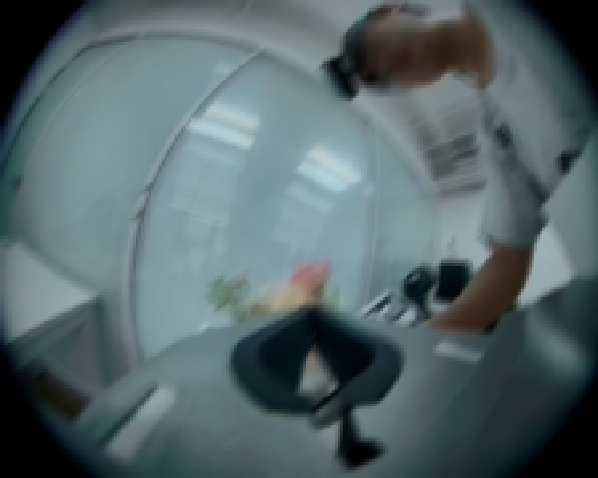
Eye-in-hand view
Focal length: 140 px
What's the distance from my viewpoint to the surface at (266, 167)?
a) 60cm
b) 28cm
a) 60cm
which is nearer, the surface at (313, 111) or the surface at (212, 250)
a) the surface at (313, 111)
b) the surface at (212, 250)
b) the surface at (212, 250)
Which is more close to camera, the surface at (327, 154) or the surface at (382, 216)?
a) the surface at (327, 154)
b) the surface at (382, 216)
a) the surface at (327, 154)
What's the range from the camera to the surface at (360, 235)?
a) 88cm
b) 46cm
a) 88cm
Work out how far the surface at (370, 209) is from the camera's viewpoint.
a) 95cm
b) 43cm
a) 95cm
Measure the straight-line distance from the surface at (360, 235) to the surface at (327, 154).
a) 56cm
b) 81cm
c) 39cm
a) 56cm
